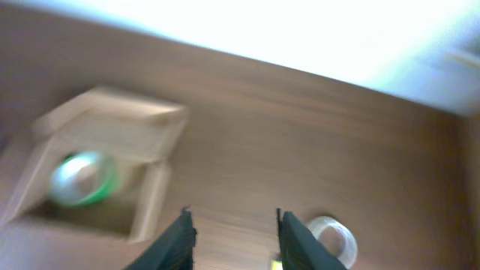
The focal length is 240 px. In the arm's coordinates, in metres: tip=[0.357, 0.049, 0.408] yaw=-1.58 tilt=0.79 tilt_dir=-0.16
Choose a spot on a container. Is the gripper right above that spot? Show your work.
Container: pixel (153, 190)
Going straight down, the gripper lands at: (207, 223)
Offset right in the picture ≈ -0.098 m
Offset up in the picture ≈ 0.052 m
Picture right, in the arm's axes = (cos(yaw), sin(yaw)) = (cos(-1.58), sin(-1.58)) = (-0.009, -1.000)
Picture up, in the arm's axes = (-sin(yaw), cos(yaw)) = (1.000, -0.009)
Move = offset right * picture right + offset up * picture up = -0.098 * (-0.009, -1.000) + 0.052 * (1.000, -0.009) = (0.053, 0.098) m
New position = tip + move = (0.357, 0.049) + (0.053, 0.098) = (0.410, 0.147) m
Length of the move = sqrt(0.053^2 + 0.098^2) = 0.111 m
Lined up (within 0.02 m)? 0.111 >= 0.02, so no
